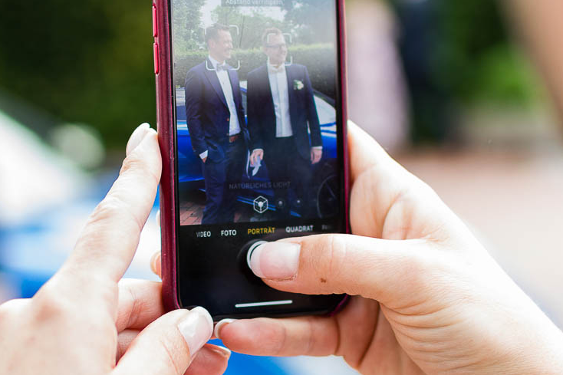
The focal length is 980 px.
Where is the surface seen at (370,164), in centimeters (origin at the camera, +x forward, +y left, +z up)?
(131, -11, 3)

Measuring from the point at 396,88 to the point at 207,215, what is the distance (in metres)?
8.97

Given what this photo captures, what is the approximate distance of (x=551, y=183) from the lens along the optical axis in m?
9.28

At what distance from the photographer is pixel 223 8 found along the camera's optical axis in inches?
48.3

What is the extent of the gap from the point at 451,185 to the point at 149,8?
10.8ft

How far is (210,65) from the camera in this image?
121 centimetres

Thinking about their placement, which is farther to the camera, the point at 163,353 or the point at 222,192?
the point at 222,192

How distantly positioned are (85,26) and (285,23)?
8.98 metres

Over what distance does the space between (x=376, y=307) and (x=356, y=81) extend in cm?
864

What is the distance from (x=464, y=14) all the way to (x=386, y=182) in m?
10.4

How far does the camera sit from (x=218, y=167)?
1.22 metres

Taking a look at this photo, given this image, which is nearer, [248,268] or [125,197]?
[125,197]

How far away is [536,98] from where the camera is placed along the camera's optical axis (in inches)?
405

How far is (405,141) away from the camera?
10298mm

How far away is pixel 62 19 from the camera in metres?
9.93

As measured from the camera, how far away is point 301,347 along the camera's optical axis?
1280 mm

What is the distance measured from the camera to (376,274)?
1113 millimetres

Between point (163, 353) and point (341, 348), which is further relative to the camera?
point (341, 348)

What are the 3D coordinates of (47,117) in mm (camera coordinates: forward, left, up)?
(10114, 2444, 732)

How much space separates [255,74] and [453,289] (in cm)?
36

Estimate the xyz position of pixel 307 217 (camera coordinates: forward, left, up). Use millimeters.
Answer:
(1278, -32, -39)
